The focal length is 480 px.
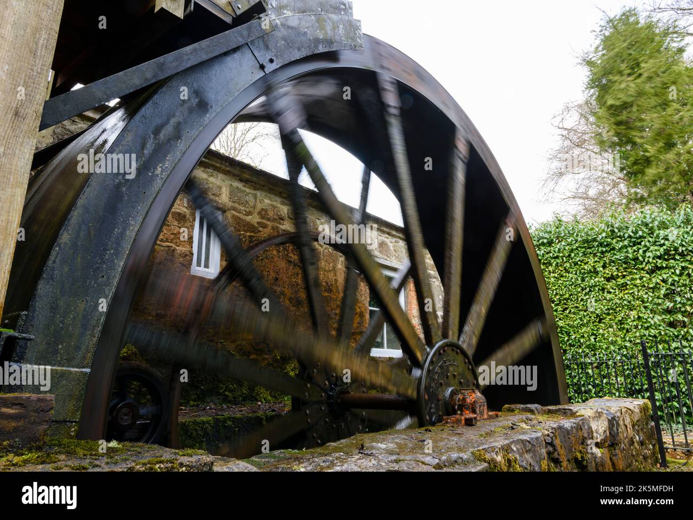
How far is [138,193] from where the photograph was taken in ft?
5.05

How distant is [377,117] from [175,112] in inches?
65.5

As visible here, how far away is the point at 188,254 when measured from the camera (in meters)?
4.37

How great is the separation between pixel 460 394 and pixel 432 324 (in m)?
0.44

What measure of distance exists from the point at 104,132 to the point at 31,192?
1.42 feet

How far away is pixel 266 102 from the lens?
2.36 m

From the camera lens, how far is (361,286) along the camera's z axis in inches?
248

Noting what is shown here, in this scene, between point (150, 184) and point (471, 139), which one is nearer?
point (150, 184)

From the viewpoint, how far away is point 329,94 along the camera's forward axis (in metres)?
2.86

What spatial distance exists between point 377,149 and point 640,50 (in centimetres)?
684

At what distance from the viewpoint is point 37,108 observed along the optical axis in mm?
1243

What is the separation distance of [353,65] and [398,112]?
1.39ft

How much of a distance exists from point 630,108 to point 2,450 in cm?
920

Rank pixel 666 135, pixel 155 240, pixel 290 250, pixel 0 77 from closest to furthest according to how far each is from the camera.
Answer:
pixel 0 77, pixel 155 240, pixel 290 250, pixel 666 135

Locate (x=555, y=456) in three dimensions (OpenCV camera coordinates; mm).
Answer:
(1037, 973, 2371)

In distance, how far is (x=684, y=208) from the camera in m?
6.80

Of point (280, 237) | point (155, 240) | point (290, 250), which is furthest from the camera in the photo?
point (290, 250)

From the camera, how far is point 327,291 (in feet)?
18.4

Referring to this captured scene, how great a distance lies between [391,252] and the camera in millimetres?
7116

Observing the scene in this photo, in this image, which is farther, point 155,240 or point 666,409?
point 666,409

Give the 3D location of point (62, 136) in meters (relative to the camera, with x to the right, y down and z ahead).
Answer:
(-2.19, -0.96, 3.70)

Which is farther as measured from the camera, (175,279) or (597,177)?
(597,177)

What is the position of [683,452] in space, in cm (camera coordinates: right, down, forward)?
(372, 213, 527)
